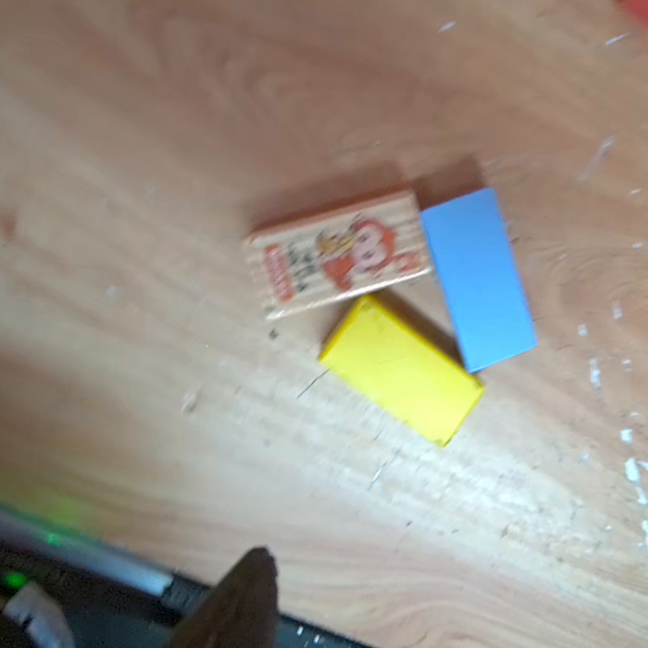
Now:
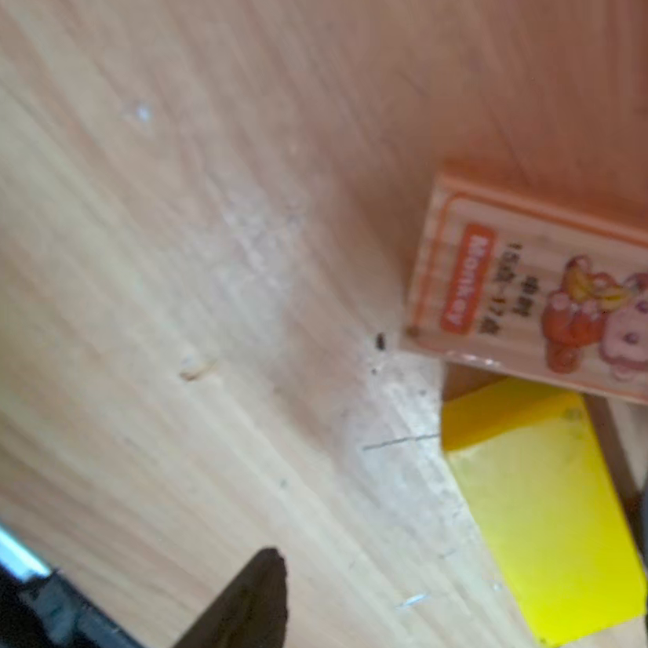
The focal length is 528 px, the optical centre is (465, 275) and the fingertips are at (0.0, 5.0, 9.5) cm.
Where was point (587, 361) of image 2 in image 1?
[355, 277]
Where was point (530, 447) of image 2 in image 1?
[359, 336]
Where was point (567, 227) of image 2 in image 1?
[308, 224]
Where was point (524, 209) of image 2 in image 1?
[286, 228]
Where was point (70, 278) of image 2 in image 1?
[111, 389]
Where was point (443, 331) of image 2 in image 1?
[282, 301]
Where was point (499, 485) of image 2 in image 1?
[358, 364]
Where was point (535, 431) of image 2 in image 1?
[354, 326]
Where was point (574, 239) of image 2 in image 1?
[314, 227]
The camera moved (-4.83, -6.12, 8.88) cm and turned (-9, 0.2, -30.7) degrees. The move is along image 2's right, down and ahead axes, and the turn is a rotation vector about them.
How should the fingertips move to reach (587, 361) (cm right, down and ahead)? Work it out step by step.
Match in image 1: (355, 277)
Lens distortion: small
With the camera's turn undone = (355, 277) rotated by (9, -0.2, 30.7) degrees = (388, 139)
Shift in y = 139 - 361 = -222 px
Pixels from centre = 139 - 275 = -136 px
Depth = (focal length * move down - pixels from centre * move ahead) / shift = (528 * (-6.12) - (-136) * 8.88) / (-222) = (-3231.36 - (-1207.68)) / (-222) = -2023.68 / (-222) = 9.1 cm
Right of the camera = (x - centre x) * depth / focal length = (587 - 465) * 9.1 / 528 = 2.1 cm
Down from the camera = (y - centre y) * depth / focal length = (361 - 275) * 9.1 / 528 = 1.5 cm
From the fingertips = (right, down, depth) - fingertips = (2.1, 1.5, 9.1) - (0.0, 5.0, 9.5) = (2.1, -3.5, -0.4) cm
Would the fingertips close on that exact spot? no
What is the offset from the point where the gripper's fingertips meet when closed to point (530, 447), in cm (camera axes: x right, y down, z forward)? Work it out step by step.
Match in image 1: (359, 336)
Lens distortion: small
With the camera's turn undone = (359, 336) rotated by (9, -0.2, 30.7) degrees = (362, 193)
Shift in y = 193 - 447 = -254 px
Pixels from centre = 193 - 275 = -82 px
Depth = (focal length * move down - pixels from centre * move ahead) / shift = (528 * (-6.12) - (-82) * 8.88) / (-254) = (-3231.36 - (-728.16)) / (-254) = -2503.2 / (-254) = 9.9 cm
Right of the camera ~ 1.2 cm
Down from the camera ~ 3.0 cm
From the fingertips = (right, down, depth) - fingertips = (1.2, 3.0, 9.9) - (0.0, 5.0, 9.5) = (1.2, -2.0, 0.4) cm
Would the fingertips close on that exact spot? maybe
